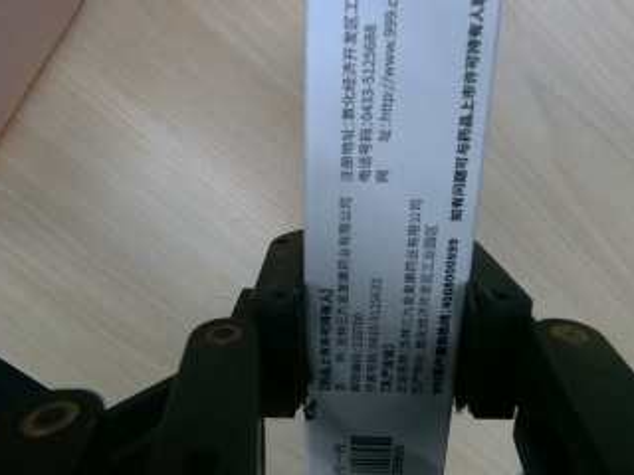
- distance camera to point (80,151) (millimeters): 188
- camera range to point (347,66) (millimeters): 69
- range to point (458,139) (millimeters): 71
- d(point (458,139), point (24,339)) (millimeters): 227
